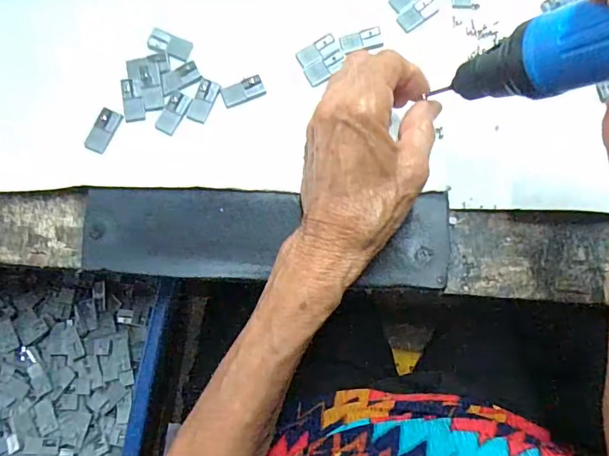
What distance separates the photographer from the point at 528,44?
0.597 ft

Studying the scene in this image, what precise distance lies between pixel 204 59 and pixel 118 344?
0.27 m

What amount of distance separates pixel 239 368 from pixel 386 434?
11.3cm

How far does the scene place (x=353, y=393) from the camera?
34.4 centimetres

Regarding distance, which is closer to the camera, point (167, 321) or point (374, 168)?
point (374, 168)

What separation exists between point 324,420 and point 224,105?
219 millimetres

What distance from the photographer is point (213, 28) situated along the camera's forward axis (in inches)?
12.06

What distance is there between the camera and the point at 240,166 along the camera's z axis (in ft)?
0.91

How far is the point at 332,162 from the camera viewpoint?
22.4 centimetres

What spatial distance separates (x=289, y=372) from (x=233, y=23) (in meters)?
0.23

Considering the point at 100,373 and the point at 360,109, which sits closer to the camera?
the point at 360,109

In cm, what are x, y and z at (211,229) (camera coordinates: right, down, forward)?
(-5.4, 0.1, 26.8)

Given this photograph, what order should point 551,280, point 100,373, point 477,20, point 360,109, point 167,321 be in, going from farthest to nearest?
1. point 100,373
2. point 167,321
3. point 477,20
4. point 551,280
5. point 360,109

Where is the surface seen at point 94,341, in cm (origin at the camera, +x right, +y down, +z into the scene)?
(-19.2, 10.4, 42.1)

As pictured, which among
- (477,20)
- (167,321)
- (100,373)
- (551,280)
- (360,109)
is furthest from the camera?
(100,373)

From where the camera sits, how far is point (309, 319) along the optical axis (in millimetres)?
226

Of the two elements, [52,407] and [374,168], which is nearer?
[374,168]

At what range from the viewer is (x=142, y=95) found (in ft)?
0.96

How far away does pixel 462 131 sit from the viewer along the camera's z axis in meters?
0.29

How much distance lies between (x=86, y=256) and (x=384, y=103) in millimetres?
189

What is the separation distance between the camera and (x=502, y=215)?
0.28m

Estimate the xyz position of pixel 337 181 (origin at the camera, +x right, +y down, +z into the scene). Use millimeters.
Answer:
(16, -23, 223)

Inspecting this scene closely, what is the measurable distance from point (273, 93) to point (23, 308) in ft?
1.04
